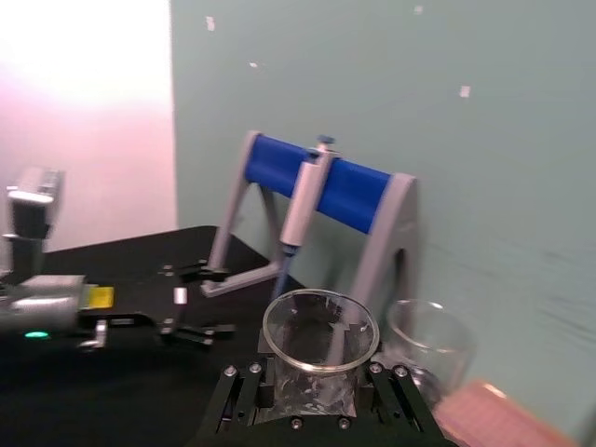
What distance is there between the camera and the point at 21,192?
0.245 m

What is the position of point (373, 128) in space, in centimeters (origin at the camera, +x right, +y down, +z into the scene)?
(10.7, -12.9, 49.9)

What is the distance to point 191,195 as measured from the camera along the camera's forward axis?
3.339 feet

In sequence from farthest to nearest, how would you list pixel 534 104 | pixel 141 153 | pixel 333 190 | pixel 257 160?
pixel 141 153 > pixel 257 160 > pixel 333 190 > pixel 534 104

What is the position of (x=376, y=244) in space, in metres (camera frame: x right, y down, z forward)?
(0.084, 0.022, 0.381)

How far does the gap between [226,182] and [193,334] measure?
524 millimetres

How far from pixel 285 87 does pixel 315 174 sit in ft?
0.890

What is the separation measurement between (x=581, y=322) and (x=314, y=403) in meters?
0.332

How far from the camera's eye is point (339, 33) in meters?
0.518

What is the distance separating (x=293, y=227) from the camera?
44.3 cm

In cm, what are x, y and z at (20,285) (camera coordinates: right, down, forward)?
(-24.8, 5.6, 32.7)

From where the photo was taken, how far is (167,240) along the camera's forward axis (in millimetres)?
783

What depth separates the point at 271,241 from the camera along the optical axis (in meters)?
0.681

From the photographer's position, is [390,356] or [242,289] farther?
[242,289]

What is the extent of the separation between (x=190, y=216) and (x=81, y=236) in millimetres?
295

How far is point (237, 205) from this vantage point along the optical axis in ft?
1.909

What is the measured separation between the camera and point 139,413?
393 millimetres

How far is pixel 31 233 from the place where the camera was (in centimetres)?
26.4

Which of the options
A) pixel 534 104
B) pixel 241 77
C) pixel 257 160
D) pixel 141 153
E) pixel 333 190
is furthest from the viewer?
pixel 141 153

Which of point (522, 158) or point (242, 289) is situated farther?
point (242, 289)

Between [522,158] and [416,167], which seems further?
[416,167]

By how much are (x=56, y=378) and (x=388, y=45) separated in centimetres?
56.9

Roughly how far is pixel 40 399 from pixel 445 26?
0.604 metres
